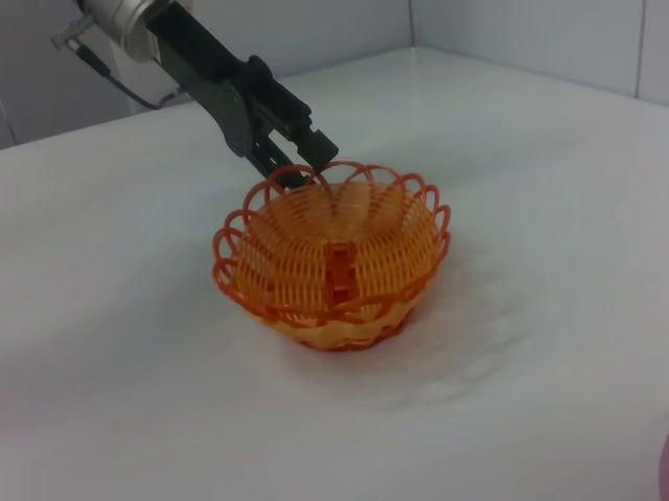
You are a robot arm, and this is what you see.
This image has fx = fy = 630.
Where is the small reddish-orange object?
It is inside the woven basket.
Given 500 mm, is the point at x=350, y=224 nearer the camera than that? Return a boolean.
True
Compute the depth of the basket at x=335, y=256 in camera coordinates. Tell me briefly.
That's 391 mm.
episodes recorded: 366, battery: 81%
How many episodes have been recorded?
366 episodes
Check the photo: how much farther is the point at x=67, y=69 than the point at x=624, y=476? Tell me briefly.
813 mm behind.
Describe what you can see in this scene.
A round, orange woven basket with a looped rim sits on a white surface, with a small reddish-orange object inside it. A black robot gripper on a pale arm reaches in from the upper left, close to the rim. Pale panels stand behind the surface, and a bit of something pink shows at the lower right edge.
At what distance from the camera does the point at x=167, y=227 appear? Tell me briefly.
The depth is 479 mm.
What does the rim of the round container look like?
A row of open, looped strands
